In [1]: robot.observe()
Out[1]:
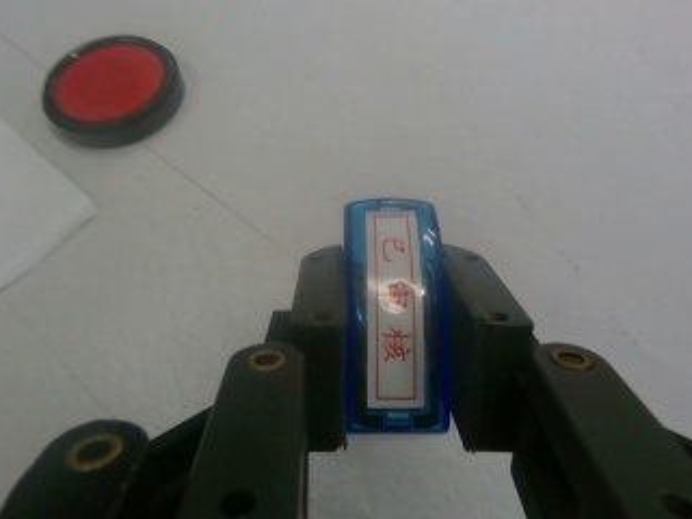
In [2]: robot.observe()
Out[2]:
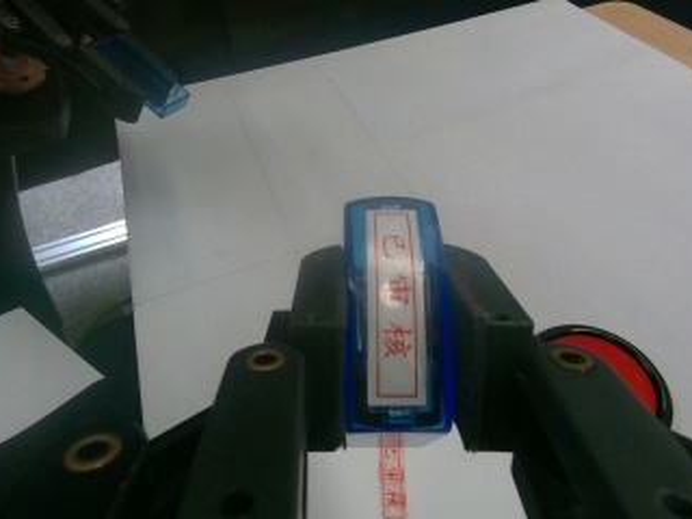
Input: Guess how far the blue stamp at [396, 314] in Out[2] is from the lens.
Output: about 8.5 centimetres
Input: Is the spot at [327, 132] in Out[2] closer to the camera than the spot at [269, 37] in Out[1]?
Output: no
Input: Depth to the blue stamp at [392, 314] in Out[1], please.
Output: about 9.0 centimetres
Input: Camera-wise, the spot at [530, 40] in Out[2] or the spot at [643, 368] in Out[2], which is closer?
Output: the spot at [643, 368] in Out[2]
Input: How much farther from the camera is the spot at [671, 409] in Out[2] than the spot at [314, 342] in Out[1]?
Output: 13.7 centimetres
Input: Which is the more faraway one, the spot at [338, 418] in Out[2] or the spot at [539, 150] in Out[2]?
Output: the spot at [539, 150] in Out[2]
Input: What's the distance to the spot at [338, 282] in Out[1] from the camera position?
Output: about 9.0 centimetres
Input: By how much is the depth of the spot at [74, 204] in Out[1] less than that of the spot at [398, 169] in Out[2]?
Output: 13.7 centimetres
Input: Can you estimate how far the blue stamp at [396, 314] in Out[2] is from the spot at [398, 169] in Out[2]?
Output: about 28.3 centimetres
